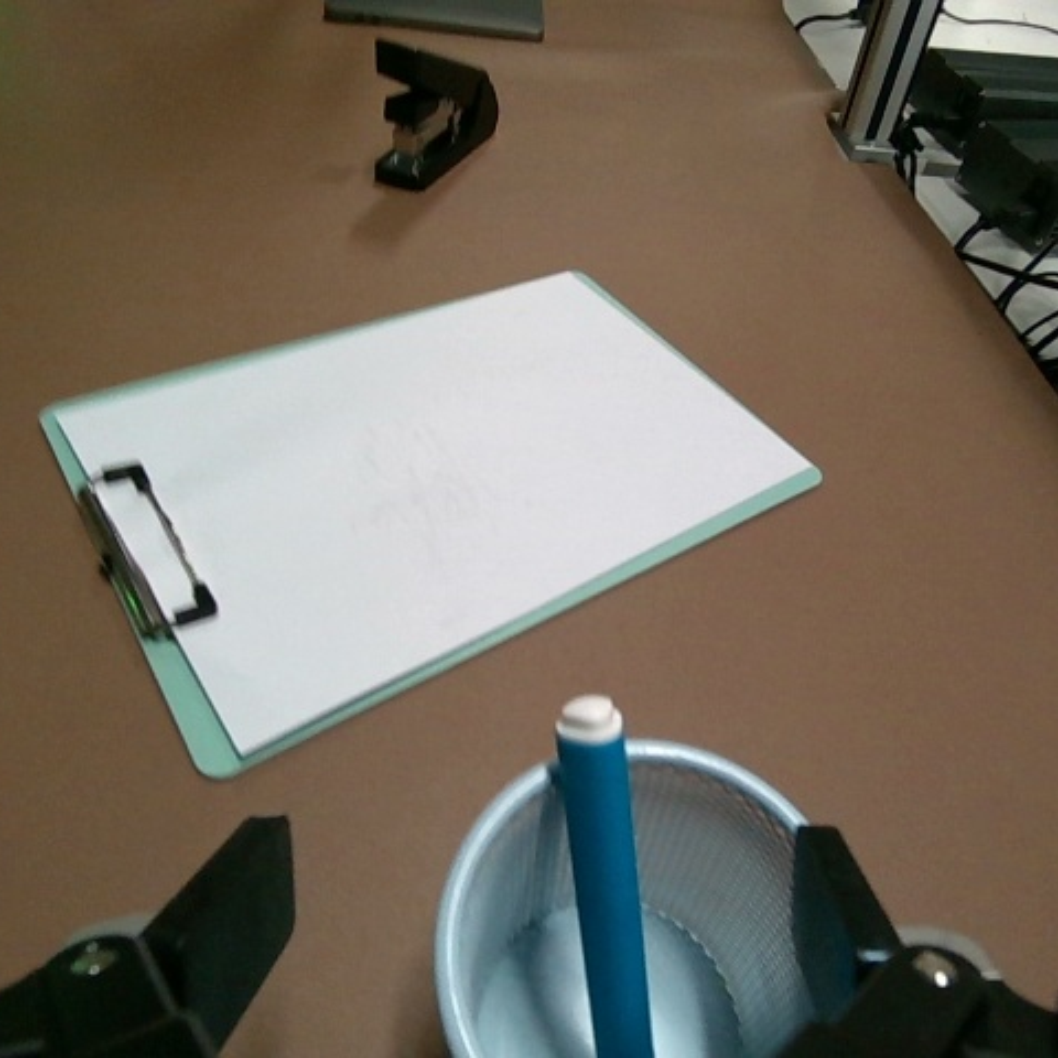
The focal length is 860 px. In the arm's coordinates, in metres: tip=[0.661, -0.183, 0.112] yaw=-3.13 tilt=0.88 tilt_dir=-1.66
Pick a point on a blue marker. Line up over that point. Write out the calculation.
Blue marker: pixel (605, 902)
Where the gripper would land: (522, 1004)
Gap right in the image ≈ 0.014 m
Gap up in the image ≈ 0.000 m
Image right, in the arm's axes = (cos(yaw), sin(yaw)) = (cos(-3.13), sin(-3.13)) = (-1.000, -0.012)
Image up, in the arm's axes = (-sin(yaw), cos(yaw)) = (0.012, -1.000)
Move = gap right × image right + gap up × image up = 0.014 × (-1.000, -0.012) + 0.000 × (0.012, -1.000) = (-0.014, 0.000) m
Target = tip + move = (0.661, -0.183) + (-0.014, 0.000) = (0.647, -0.183) m
Distance to move = √((-0.014)² + 0.000²) = 0.014 m
Already lined up (within 0.02 m)? 0.014 < 0.02, so yes
